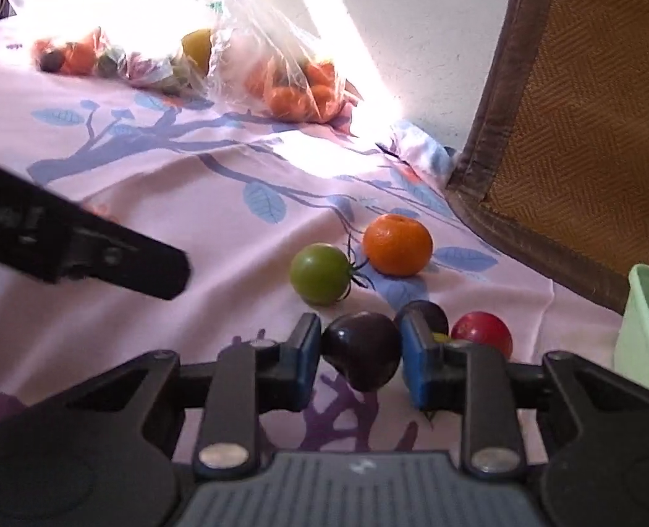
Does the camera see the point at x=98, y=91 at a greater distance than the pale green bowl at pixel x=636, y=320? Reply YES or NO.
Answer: YES.
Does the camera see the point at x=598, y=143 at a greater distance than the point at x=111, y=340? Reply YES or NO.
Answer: YES.
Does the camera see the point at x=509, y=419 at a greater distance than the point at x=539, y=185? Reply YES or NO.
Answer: NO.
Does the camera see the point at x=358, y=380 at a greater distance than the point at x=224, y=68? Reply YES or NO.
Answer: NO.
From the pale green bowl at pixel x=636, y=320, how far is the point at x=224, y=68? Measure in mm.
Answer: Approx. 342 millimetres.
